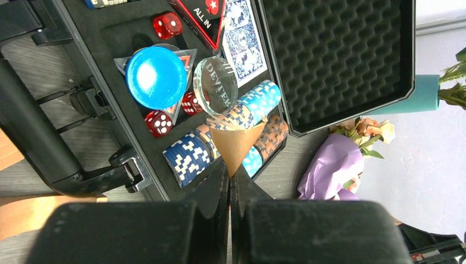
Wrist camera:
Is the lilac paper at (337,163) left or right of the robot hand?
right
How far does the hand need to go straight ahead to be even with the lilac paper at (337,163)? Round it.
7 inches
